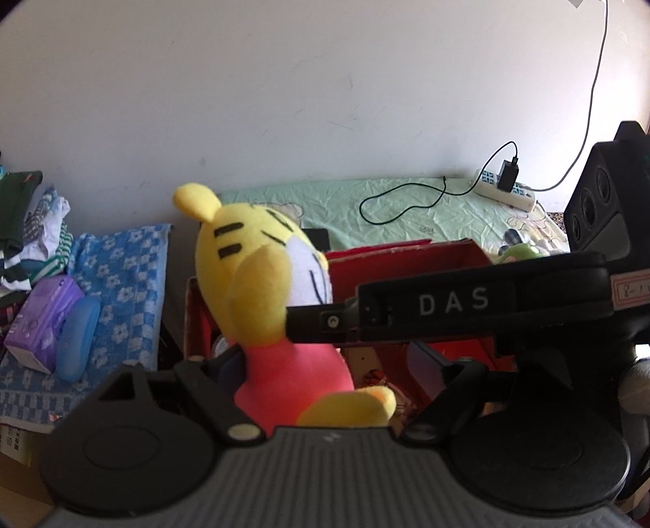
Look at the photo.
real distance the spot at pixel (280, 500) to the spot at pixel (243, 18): 0.599 m.
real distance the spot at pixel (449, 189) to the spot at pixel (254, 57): 0.511 m.
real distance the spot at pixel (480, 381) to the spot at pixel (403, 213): 0.504 m.
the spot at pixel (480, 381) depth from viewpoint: 0.083 m.
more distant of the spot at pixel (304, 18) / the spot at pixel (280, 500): The spot at pixel (304, 18).
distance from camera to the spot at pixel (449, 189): 0.659 m.
